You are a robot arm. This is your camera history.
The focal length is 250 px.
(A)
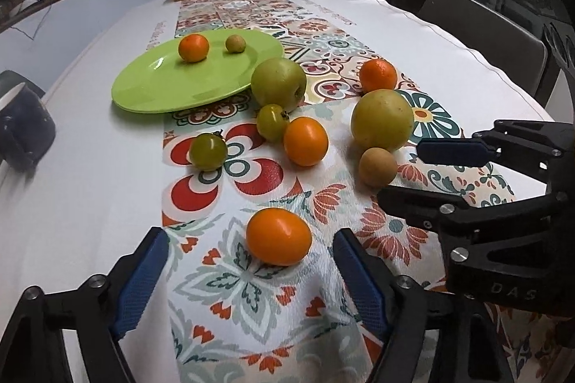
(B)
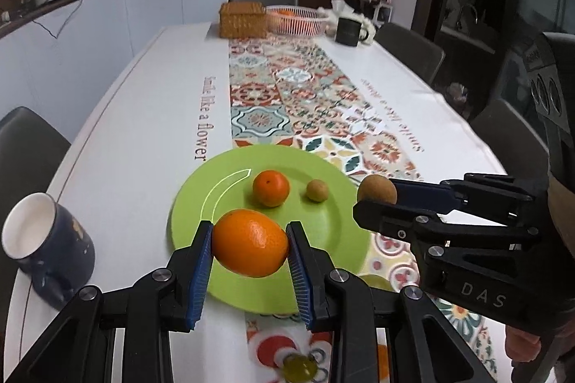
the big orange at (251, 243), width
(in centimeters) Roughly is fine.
4 cm
